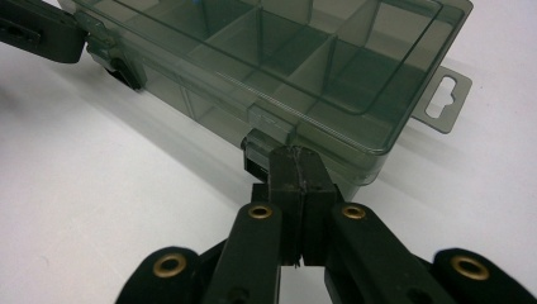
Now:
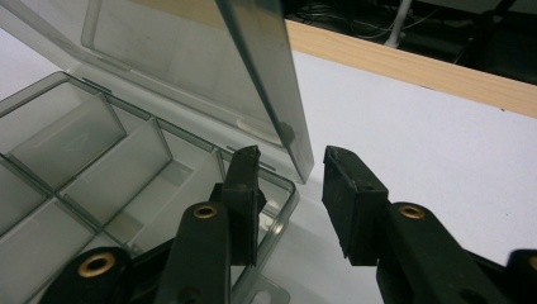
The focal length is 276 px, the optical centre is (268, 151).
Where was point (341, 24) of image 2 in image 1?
out of view
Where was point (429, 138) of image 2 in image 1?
out of view
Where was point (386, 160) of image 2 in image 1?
[509, 36]
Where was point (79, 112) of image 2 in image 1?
out of view
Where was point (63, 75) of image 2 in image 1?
out of view
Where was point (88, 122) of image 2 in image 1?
out of view
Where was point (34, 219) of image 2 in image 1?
[244, 20]
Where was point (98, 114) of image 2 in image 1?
out of view
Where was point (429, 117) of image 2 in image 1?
out of view
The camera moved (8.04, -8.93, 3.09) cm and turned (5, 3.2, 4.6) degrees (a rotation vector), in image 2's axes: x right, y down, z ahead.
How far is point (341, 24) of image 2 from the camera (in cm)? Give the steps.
Match in image 1: out of view, so can't triangulate
Estimated depth ≈ 161.1 cm
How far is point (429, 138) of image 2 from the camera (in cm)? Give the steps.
Match in image 1: out of view, so can't triangulate
Estimated depth ≈ 20.7 cm
